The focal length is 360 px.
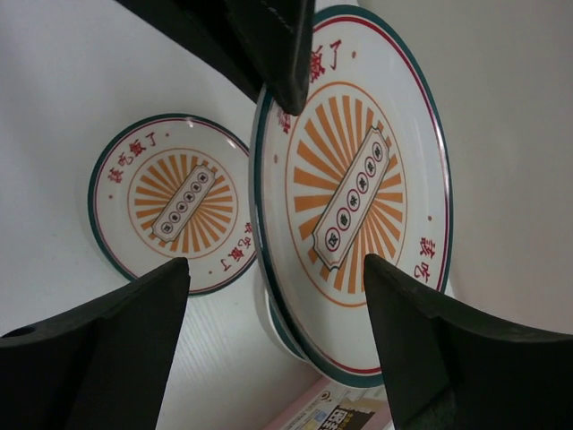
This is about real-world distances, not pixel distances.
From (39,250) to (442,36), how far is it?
51.8 cm

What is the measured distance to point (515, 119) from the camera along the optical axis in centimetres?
43.8

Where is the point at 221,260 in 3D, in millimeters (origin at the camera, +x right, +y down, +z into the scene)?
(-69, 44, 367)

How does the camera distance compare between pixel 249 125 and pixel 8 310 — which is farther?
pixel 249 125

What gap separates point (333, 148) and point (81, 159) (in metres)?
0.256

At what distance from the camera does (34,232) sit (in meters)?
0.286

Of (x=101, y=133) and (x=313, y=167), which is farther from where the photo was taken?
(x=101, y=133)

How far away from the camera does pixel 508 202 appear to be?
48.5 centimetres

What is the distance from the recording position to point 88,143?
31.2 centimetres

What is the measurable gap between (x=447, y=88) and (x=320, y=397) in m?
0.430

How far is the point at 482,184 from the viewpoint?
0.504 m

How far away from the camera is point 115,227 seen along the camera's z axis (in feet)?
1.034

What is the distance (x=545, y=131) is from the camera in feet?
1.375

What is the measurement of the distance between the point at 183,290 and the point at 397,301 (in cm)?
8.2

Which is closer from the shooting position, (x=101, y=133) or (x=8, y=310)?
(x=8, y=310)

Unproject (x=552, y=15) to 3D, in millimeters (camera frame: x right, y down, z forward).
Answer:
(282, -215, 374)

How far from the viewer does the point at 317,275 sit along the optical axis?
0.450 feet
